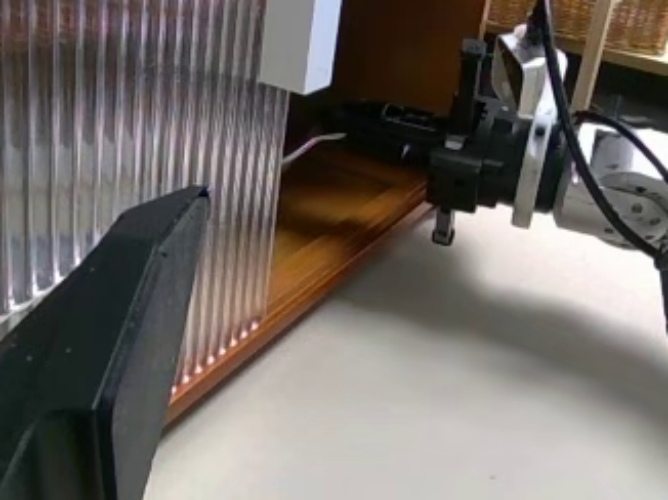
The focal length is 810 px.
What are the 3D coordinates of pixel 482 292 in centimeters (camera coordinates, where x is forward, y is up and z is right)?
(45.9, -2.4, 8.5)

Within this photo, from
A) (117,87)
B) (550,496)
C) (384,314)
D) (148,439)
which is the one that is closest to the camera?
(148,439)

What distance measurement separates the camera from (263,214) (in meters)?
0.322

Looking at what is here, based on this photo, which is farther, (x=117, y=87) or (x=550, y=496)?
(x=550, y=496)

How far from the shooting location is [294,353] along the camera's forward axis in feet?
1.283

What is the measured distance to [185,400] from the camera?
324mm

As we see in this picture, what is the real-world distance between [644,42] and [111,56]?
2.879ft

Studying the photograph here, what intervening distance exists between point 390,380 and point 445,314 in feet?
0.215

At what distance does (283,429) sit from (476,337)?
124mm

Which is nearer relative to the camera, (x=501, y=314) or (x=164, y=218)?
(x=164, y=218)

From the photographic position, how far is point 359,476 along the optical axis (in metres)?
0.328

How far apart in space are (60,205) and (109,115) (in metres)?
0.028

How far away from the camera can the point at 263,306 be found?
1.177ft

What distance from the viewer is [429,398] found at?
37.6 cm

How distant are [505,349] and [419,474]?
0.104 meters

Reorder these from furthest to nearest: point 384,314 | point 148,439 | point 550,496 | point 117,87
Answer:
point 384,314
point 550,496
point 117,87
point 148,439

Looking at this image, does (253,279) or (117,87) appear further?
(253,279)

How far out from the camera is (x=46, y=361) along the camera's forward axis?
7.5 centimetres

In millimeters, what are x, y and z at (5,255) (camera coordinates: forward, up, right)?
(213, -1, -84)

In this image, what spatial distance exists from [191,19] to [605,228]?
25.3 cm

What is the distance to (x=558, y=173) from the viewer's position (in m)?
0.410

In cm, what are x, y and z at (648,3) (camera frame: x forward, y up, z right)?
(92.5, 29.7, 37.8)

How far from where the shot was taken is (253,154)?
0.301 meters
